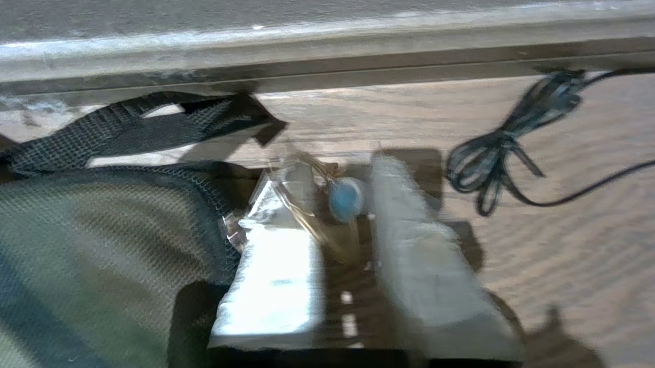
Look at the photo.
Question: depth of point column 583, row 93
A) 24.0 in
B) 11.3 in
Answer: B)

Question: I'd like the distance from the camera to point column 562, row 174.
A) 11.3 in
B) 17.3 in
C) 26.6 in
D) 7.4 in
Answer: A)

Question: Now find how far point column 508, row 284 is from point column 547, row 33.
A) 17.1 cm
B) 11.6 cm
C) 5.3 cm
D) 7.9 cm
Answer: A)

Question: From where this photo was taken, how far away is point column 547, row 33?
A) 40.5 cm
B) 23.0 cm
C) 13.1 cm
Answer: B)

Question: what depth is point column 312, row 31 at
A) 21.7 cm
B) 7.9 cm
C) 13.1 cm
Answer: A)

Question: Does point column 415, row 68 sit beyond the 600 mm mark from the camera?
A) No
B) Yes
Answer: A)

